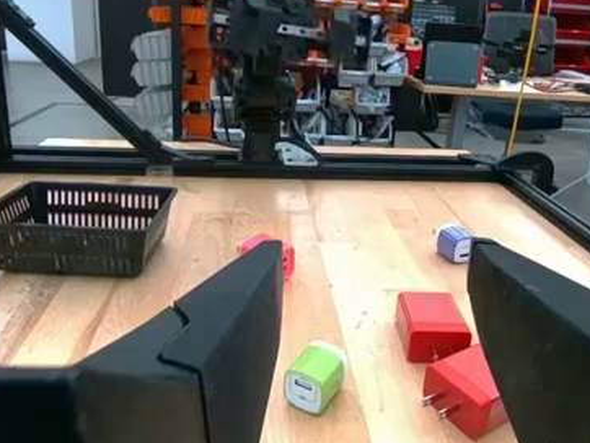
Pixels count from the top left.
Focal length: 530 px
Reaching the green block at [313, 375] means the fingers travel 0.7 inches left, 7.0 inches down and 6.5 inches forward.
